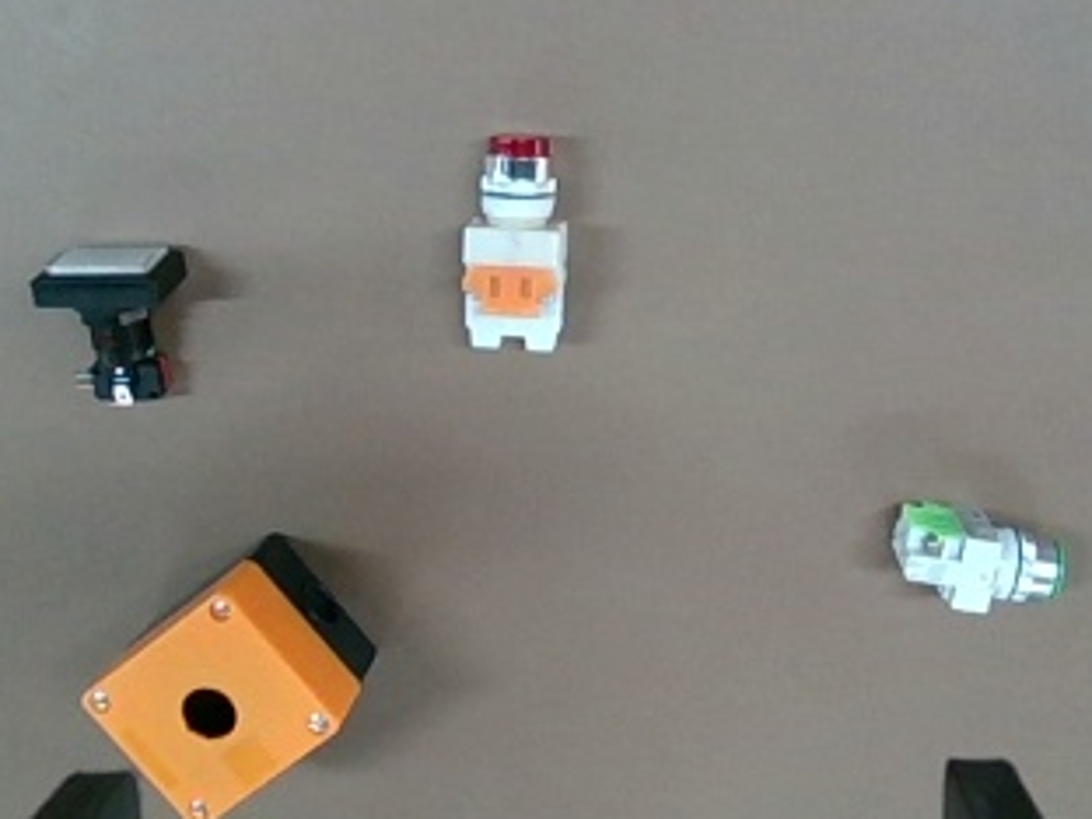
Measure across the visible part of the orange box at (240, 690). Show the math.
Physical size ~ 7.3 cm
Opposite edges: (178, 613), (296, 760)
Size in the image = sqrt((296 - 178)**2 + (760 - 613)**2) = 189 px
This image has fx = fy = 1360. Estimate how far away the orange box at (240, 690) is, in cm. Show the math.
Depth = focal length * physical size / size in the image = 1360 * 7.3 / 189 = 52.5 cm
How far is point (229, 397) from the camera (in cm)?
56.3
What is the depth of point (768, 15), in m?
0.519
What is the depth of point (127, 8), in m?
0.531
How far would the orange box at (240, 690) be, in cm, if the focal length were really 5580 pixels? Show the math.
Depth = focal length * physical size / size in the image = 5580 * 7.3 / 189 = 215.5 cm
